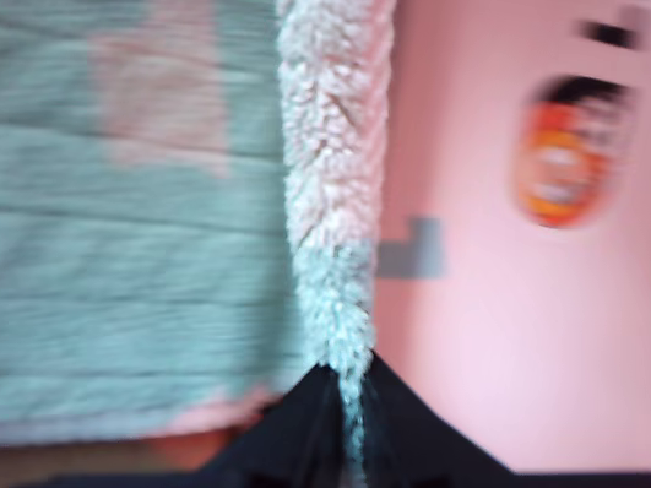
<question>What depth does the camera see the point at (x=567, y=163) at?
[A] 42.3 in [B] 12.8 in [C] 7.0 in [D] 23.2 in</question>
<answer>C</answer>
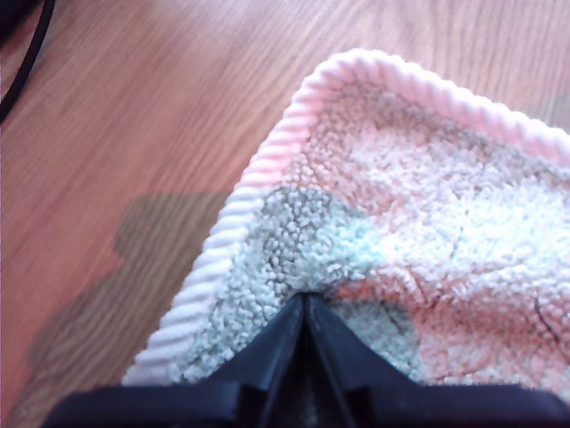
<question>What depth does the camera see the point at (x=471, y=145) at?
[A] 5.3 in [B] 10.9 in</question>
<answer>A</answer>
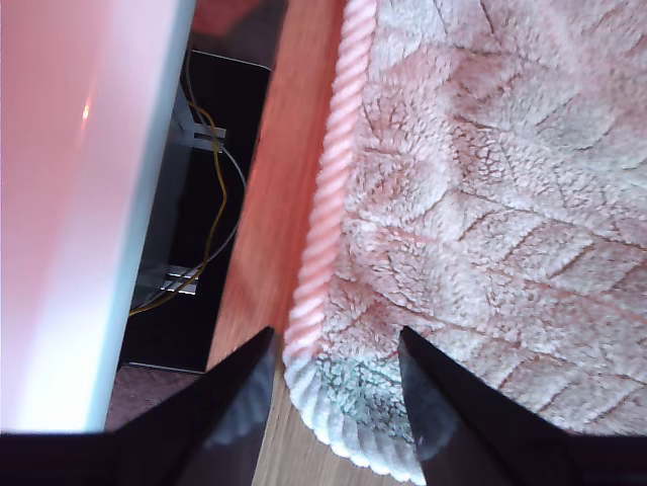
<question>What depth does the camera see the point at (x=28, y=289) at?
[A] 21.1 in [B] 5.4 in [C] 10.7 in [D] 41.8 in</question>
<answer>B</answer>
